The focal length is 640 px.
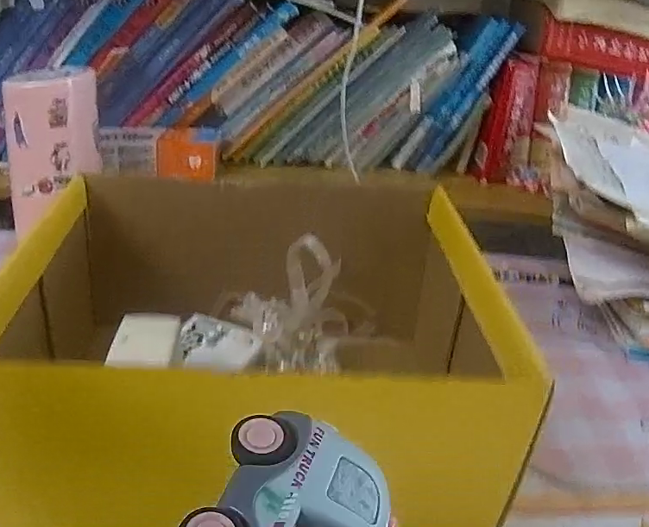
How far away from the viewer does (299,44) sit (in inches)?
24.87

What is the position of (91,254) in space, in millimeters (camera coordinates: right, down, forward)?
(-158, -10, 422)

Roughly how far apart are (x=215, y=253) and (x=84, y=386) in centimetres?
21.5

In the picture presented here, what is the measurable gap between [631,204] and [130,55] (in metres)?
0.487

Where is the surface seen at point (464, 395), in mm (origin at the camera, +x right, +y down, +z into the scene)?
(52, 48, 233)

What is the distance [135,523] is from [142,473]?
34 mm

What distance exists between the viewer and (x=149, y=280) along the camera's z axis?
43.5cm

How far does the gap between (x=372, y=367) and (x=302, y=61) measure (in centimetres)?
34.7

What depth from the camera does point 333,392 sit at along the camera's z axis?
8.93 inches

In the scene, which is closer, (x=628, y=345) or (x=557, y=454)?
(x=557, y=454)

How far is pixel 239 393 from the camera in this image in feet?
0.738

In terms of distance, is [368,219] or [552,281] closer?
[368,219]

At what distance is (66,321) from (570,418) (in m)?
0.331

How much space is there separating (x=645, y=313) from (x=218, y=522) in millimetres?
448

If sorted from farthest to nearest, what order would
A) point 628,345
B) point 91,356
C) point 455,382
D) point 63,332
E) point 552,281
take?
point 552,281 → point 628,345 → point 91,356 → point 63,332 → point 455,382

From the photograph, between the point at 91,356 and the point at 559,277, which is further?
the point at 559,277

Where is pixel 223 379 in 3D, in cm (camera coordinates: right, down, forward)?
(-3.5, 4.0, 22.2)

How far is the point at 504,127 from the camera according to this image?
2.183 ft

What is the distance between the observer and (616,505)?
334 millimetres

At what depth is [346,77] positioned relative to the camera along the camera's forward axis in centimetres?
63.9

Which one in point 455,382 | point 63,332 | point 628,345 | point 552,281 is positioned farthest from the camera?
point 552,281

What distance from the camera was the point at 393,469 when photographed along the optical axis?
0.813ft

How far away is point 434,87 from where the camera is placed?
2.149 feet
